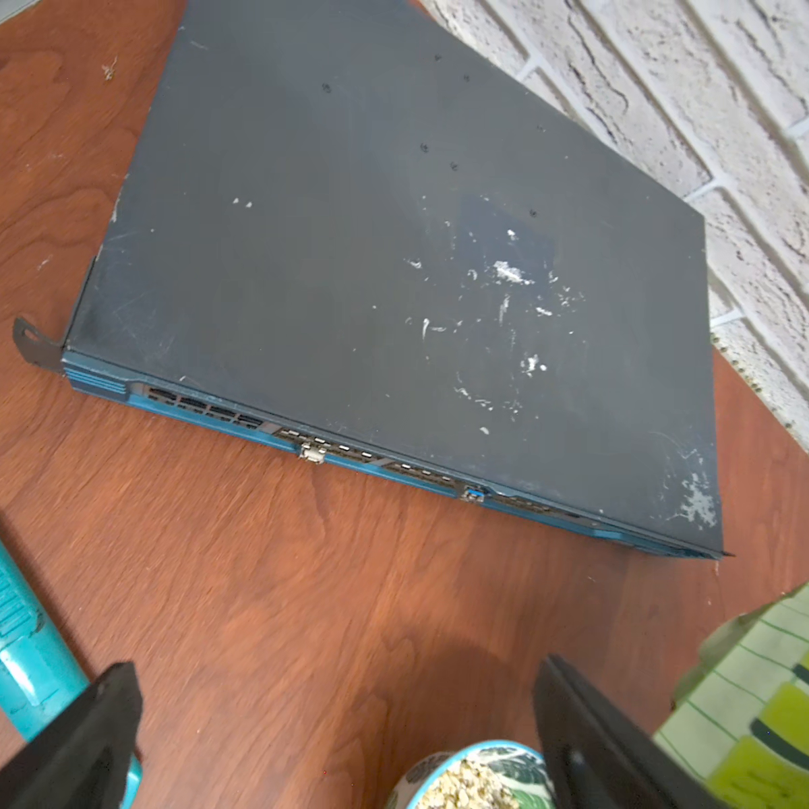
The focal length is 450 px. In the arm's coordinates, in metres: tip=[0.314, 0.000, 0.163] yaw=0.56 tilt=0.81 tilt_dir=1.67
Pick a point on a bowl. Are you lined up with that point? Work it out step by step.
Bowl: at (514, 762)
Where the gripper would land if lowered straight down: (216, 593)
Offset right in the image ≈ 0.147 m
Offset up in the image ≈ -0.080 m
Image right, in the arm's axes = (cos(yaw), sin(yaw)) = (cos(0.56), sin(0.56)) = (0.847, 0.531)
Image up, in the arm's axes = (-sin(yaw), cos(yaw)) = (-0.531, 0.847)
Move = offset right × image right + offset up × image up = 0.147 × (0.847, 0.531) + (-0.080) × (-0.531, 0.847) = (0.167, 0.010) m
Goal = tip + move = (0.314, 0.000) + (0.167, 0.010) = (0.481, 0.010) m
Distance to move = √(0.167² + 0.010²) = 0.167 m
Lined up (within 0.02 m)? 0.167 ≥ 0.02, so no
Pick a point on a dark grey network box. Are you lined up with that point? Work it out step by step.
Dark grey network box: at (393, 282)
Where the gripper would land if lowered straight down: (216, 593)
Offset right in the image ≈ 0.081 m
Offset up in the image ≈ 0.155 m
Image right, in the arm's axes = (cos(yaw), sin(yaw)) = (cos(0.56), sin(0.56)) = (0.847, 0.531)
Image up, in the arm's axes = (-sin(yaw), cos(yaw)) = (-0.531, 0.847)
Move = offset right × image right + offset up × image up = 0.081 × (0.847, 0.531) + 0.155 × (-0.531, 0.847) = (-0.014, 0.174) m
Goal = tip + move = (0.314, 0.000) + (-0.014, 0.174) = (0.300, 0.174) m
Distance to move = √((-0.014)² + 0.174²) = 0.175 m
Lined up (within 0.02 m)? 0.175 ≥ 0.02, so no
